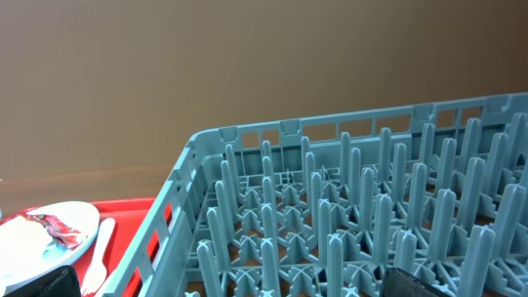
1. Would the plate seen at (15, 253) remain out ahead of the end effector after it moves 600 mm forward?
no
2. Lateral offset direction of the fork seen at (95, 273) relative to the TCP: left or right? Tell me briefly.
Looks like left.
3. What depth does the camera see the fork seen at (95, 273) at? Tell me briefly.
About 372 mm from the camera.
4. Which way, and how far, should the hand shift sideways to be centered on the plate seen at (15, 253)? Tell me briefly.
Approximately 287 mm left.
